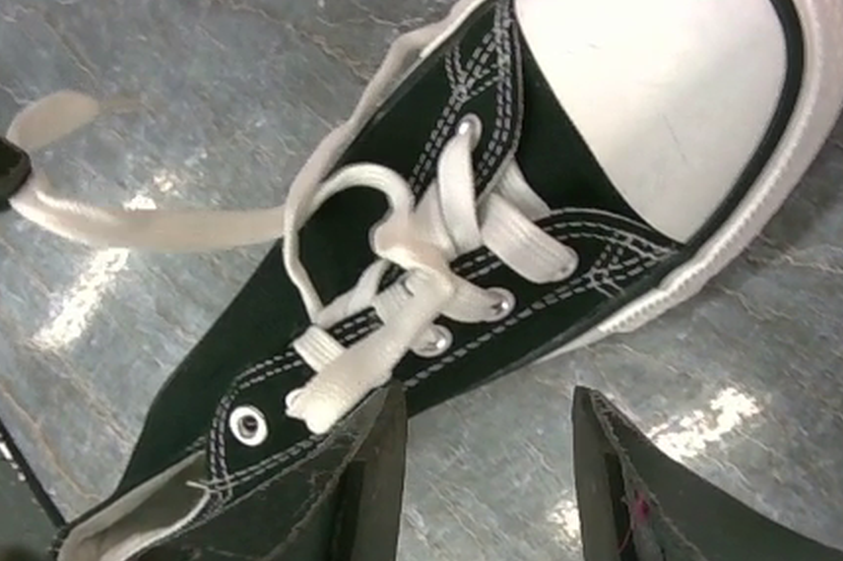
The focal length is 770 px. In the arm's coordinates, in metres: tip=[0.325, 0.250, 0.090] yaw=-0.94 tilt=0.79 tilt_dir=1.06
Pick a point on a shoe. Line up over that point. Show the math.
Shoe: at (587, 138)
Spot straight below the gripper: (567, 355)
Gap right in the picture ≈ 0.011 m
Gap up in the picture ≈ 0.053 m
Picture right, in the arm's axes = (cos(yaw), sin(yaw)) = (cos(-0.94), sin(-0.94)) = (0.590, -0.808)
Picture up, in the arm's axes = (-sin(yaw), cos(yaw)) = (0.808, 0.590)
Move = gap right × picture right + gap up × picture up = 0.011 × (0.590, -0.808) + 0.053 × (0.808, 0.590) = (0.049, 0.022) m
Target = tip + move = (0.325, 0.250) + (0.049, 0.022) = (0.374, 0.272) m
Distance to move = √(0.049² + 0.022²) = 0.054 m
Lined up to begin with (within 0.02 m)? 0.054 ≥ 0.02, so no
